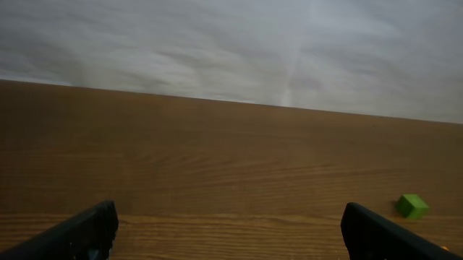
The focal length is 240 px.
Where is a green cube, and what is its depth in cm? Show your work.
Pixel: (412, 206)
Endpoints: (403, 216), (419, 198)
Apparent size = sqrt((419 - 403)**2 + (216 - 198)**2) = 24 px
Physical size ~ 3.8 cm
Depth = focal length * physical size / apparent size = 240 * 3.8 / 24 = 38.0 cm
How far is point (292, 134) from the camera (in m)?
0.54
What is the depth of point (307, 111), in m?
0.67
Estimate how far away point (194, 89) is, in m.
0.62
